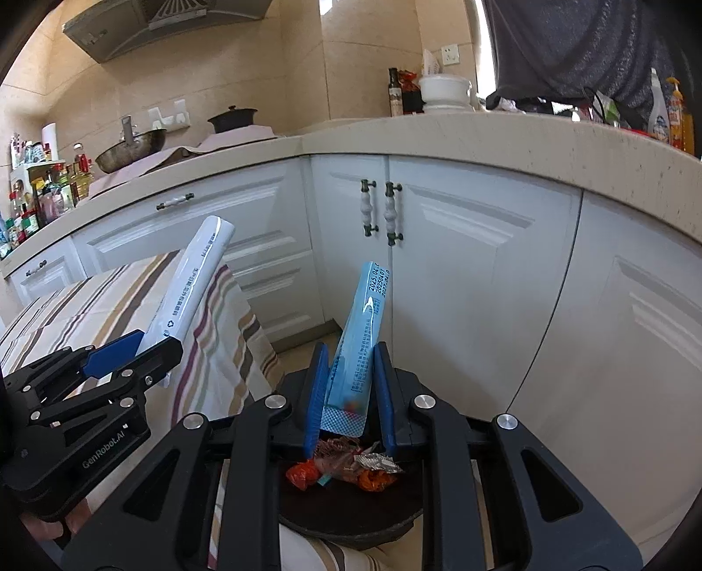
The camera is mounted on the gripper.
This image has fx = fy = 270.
1. depth check: the spot at (271, 155) vs the spot at (195, 366), which is farther
the spot at (271, 155)
2. Relative to the spot at (411, 255), how far back does the spot at (390, 326) sit? Roughly is fine.
approx. 159 mm
3. How far does the spot at (240, 463) lie from the point of view of this shot? Roughly is fine.
approx. 49 mm
4. What's the camera depth reading for the spot at (300, 344)? Roughly is fine.
approx. 1065 mm
5. In this picture, how far from the camera is the spot at (331, 477)? Roughly is fine.
approx. 347 mm
